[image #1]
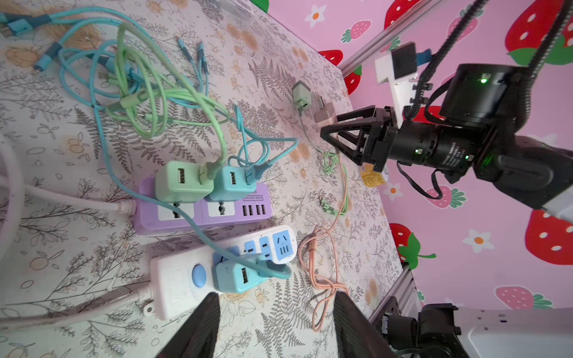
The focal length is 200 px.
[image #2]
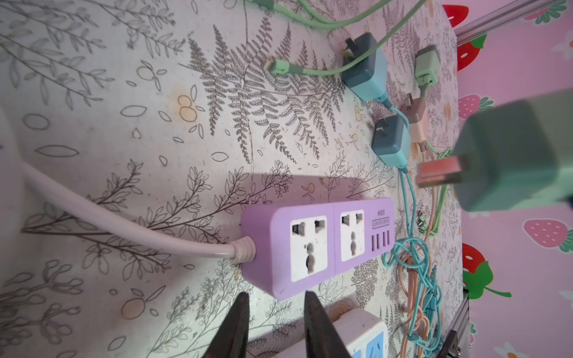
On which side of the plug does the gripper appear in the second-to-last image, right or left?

Right

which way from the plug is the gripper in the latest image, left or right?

Left

